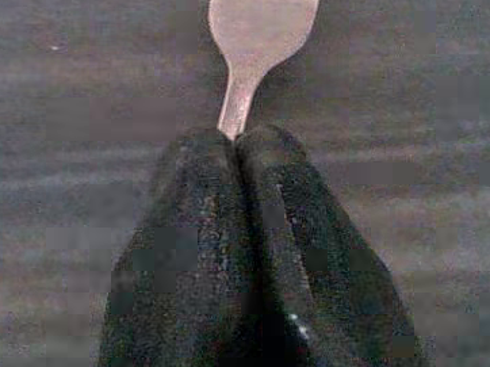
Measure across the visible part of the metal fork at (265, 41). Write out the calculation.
Actual span ~ 2.1 cm
Opposite edges: (209, 23), (297, 51)
Span in the image = sqrt((297 - 209)**2 + (51 - 23)**2) = 92 px
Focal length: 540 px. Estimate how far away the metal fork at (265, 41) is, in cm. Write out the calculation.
Distance from the camera = focal length * actual span / span in the image = 540 * 2.1 / 92 = 12.3 cm
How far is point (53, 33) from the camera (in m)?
0.121
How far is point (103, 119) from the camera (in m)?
0.110
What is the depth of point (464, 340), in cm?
9.0
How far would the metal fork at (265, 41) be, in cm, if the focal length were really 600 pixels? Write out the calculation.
Distance from the camera = focal length * actual span / span in the image = 600 * 2.1 / 92 = 13.7 cm
